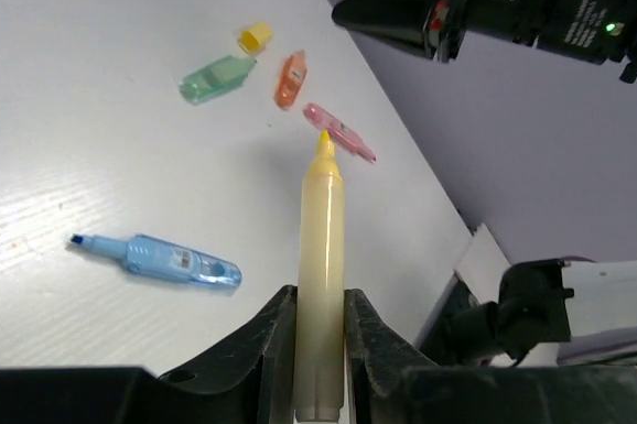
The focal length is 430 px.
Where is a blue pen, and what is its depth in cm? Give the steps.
Location: (146, 256)
Opposite edges: (73, 235), (239, 283)
Size in pixels = sqrt((239 - 73)**2 + (283 - 235)**2) = 173 px
Physical size ~ 11.4 cm
Depth = focal length * physical size / size in pixels = 430 * 11.4 / 173 = 28.3 cm
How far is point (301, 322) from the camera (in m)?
0.108
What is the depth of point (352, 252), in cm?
45.9
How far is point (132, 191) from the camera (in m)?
0.303
